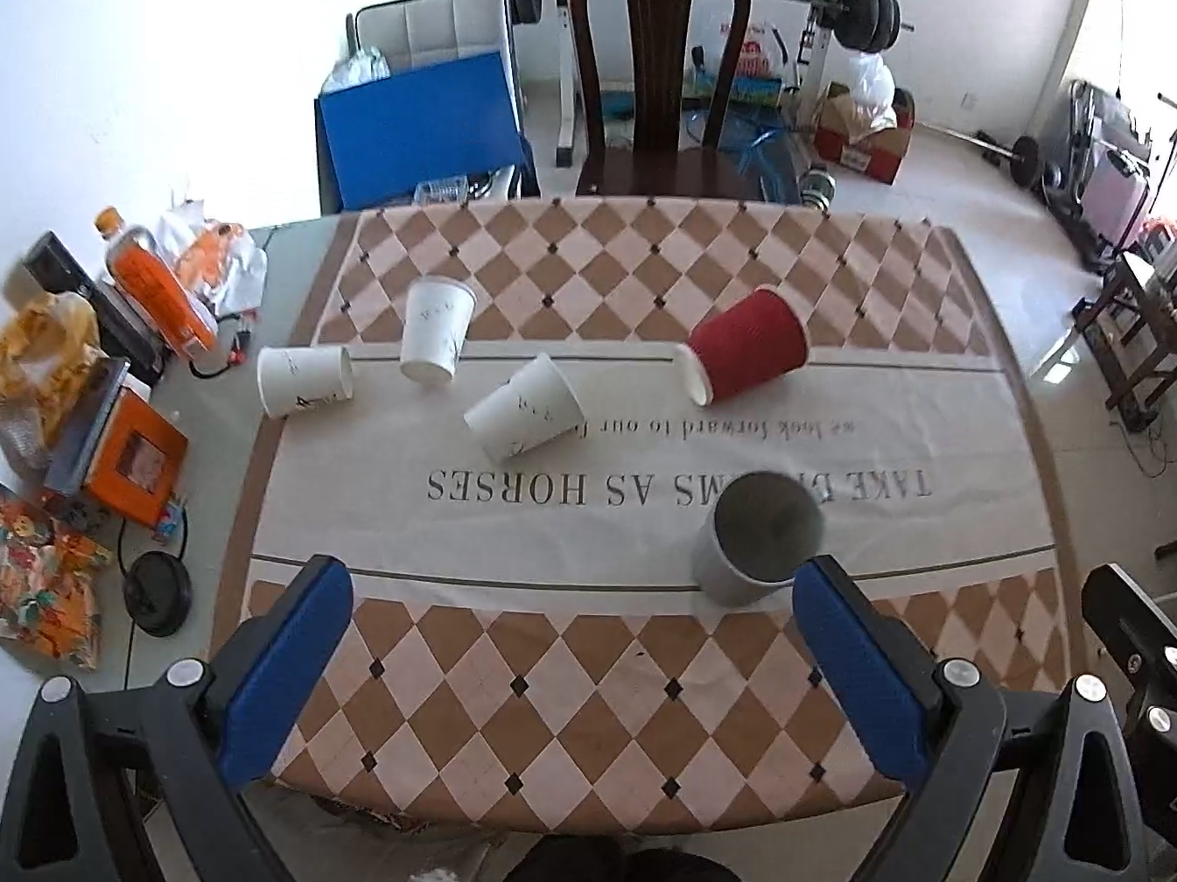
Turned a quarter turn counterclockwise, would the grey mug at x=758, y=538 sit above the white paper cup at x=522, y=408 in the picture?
yes
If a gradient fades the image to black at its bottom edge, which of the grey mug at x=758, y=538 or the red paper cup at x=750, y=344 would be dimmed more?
the grey mug
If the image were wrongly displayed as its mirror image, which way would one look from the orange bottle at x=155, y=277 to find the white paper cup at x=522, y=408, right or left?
left
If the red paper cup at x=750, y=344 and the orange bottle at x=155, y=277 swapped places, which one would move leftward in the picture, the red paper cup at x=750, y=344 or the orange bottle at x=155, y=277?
the red paper cup
